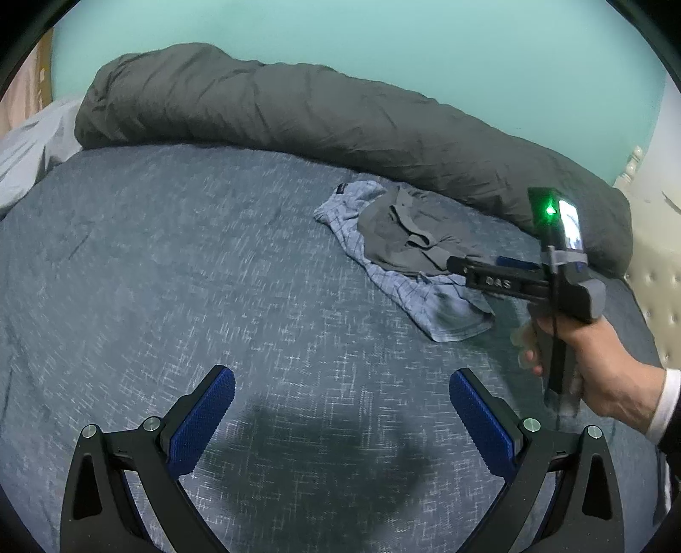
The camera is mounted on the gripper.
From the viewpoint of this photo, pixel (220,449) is 144 mm away.
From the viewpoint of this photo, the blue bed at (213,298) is 222 mm away.
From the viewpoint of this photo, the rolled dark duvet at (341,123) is 380 mm away.
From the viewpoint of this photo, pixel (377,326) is 248 mm away.
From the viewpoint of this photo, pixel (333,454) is 163 mm away.
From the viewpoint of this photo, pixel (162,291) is 210 mm away.
